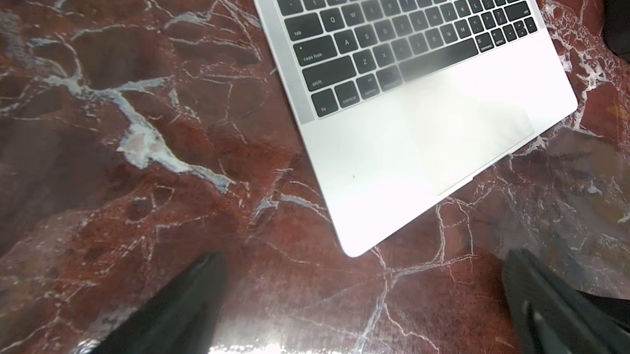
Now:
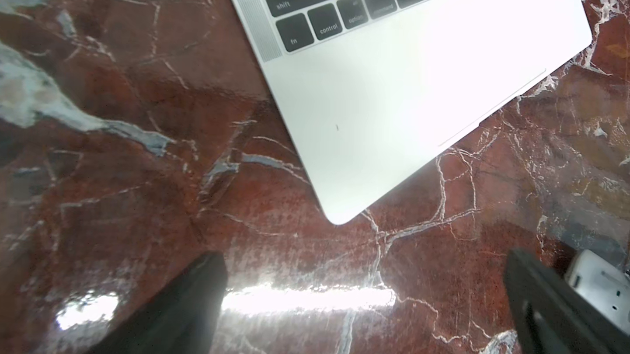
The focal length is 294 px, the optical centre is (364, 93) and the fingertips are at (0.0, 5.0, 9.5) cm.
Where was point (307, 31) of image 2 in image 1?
[333, 101]
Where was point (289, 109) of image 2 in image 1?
[317, 160]
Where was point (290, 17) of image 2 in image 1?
[321, 91]
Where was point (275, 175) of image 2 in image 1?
[304, 213]
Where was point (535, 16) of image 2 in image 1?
[521, 86]
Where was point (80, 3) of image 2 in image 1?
[183, 83]
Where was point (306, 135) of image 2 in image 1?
[330, 182]
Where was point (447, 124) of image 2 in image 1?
[445, 177]
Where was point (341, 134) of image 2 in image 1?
[357, 183]
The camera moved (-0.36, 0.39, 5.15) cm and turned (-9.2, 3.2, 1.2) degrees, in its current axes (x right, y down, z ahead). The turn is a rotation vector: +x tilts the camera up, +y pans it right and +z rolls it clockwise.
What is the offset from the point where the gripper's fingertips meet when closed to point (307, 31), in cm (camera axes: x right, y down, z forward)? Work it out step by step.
Match in image 1: (333, 101)
Lens distortion: small, but non-square pixels can throw off triangulation
Depth ≈ 16.3 cm
Right of the camera ≈ -3.2 cm
Down from the camera ≈ -3.2 cm
From the fingertips = (right, down, depth) - fingertips = (-3.2, -3.2, 16.3) - (0.0, 5.0, 9.5) = (-3.2, -8.2, 6.8) cm
Between the fingers? no
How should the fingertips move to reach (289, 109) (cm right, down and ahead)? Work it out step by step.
Match in image 1: (317, 160)
Lens distortion: small
Without the rotation = (317, 160) rotated by (9.2, -3.2, -1.2) degrees = (302, 113)
Shift in x = 302 - 289 = 13 px
Pixels from centre = 302 - 364 = -62 px
Depth = (focal length * move right - pixels from centre * move ahead) / shift = (294 * (-0.36) - (-62) * 5.15) / 13 = (-105.84 - (-319.3)) / 13 = 213.46 / 13 = 16.4 cm
Right of the camera = (x - centre x) * depth / focal length = (289 - 364) * 16.4 / 294 = -4.2 cm
Down from the camera = (y - centre y) * depth / focal length = (109 - 93) * 16.4 / 294 = 0.9 cm
From the fingertips = (right, down, depth) - fingertips = (-4.2, 0.9, 16.4) - (0.0, 5.0, 9.5) = (-4.2, -4.1, 6.9) cm
Between the fingers? no
